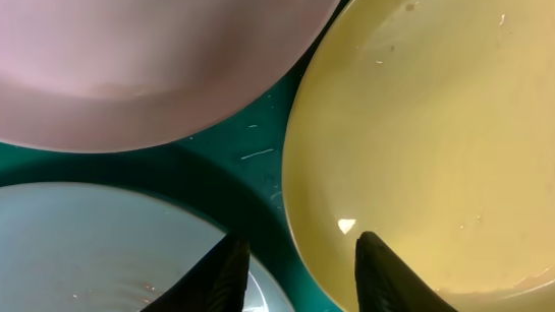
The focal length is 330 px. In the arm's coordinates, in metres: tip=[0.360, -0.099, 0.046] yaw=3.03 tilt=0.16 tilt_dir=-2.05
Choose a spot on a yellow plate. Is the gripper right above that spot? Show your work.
Yellow plate: at (464, 120)
Where the gripper would land: (295, 191)
Offset right in the image ~ 0.069 m
Offset up in the image ~ 0.026 m
Image right, in the arm's axes = (cos(yaw), sin(yaw)) = (cos(3.03), sin(3.03)) = (-0.994, 0.111)
Image up, in the arm's axes = (-sin(yaw), cos(yaw)) = (-0.111, -0.994)
Move = offset right * image right + offset up * image up = 0.069 * (-0.994, 0.111) + 0.026 * (-0.111, -0.994) = (-0.071, -0.018) m
New position = tip + move = (0.360, -0.099) + (-0.071, -0.018) = (0.289, -0.117) m
Distance to move = sqrt((-0.071)**2 + (-0.018)**2) = 0.073 m
Lined up (within 0.02 m)? 0.073 >= 0.02, so no
